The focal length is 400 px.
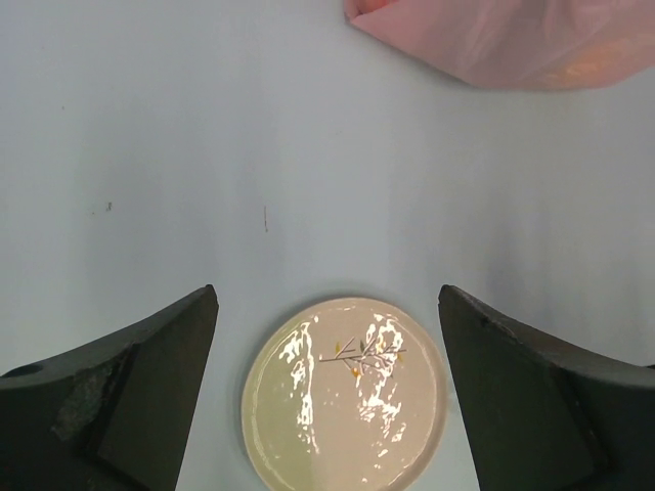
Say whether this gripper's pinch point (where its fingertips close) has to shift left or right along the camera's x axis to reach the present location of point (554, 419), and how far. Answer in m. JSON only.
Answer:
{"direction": "right", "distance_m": 0.044}

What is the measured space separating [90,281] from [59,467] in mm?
324

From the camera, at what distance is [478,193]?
444 millimetres

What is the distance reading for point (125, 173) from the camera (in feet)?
1.175

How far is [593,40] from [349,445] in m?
0.436

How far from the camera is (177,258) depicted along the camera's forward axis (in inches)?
14.34

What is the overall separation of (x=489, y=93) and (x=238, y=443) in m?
0.460

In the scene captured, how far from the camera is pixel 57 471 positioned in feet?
0.218

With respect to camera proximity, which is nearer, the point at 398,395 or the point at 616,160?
the point at 398,395

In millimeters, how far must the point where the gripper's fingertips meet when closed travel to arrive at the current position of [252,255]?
242

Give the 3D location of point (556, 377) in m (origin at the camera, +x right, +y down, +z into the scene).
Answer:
(0.042, 0.025, 0.072)

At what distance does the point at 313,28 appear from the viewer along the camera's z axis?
410 mm

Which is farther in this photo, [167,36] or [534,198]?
[534,198]

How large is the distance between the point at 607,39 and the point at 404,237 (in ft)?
0.822

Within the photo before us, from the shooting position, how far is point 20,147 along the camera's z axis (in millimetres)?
340

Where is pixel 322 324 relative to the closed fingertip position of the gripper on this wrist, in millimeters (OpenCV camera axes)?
(-6, 62, 243)

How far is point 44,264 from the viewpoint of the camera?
0.338m

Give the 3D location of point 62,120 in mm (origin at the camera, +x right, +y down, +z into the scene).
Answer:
(-238, -110, 349)

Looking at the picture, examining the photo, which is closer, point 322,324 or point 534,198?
point 322,324

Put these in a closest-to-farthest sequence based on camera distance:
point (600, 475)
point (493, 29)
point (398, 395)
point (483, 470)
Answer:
point (600, 475) < point (483, 470) < point (493, 29) < point (398, 395)

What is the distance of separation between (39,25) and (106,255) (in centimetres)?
21.3

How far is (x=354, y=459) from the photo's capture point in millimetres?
393

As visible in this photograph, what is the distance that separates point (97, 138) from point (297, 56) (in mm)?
207

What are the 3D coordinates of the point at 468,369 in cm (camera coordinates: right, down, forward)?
(4.2, 3.8, 11.9)

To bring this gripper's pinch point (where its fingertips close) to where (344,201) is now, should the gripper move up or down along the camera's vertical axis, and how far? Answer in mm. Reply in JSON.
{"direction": "up", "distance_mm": 62}

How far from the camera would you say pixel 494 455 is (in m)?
0.099

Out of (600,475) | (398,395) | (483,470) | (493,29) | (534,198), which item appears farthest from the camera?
(534,198)
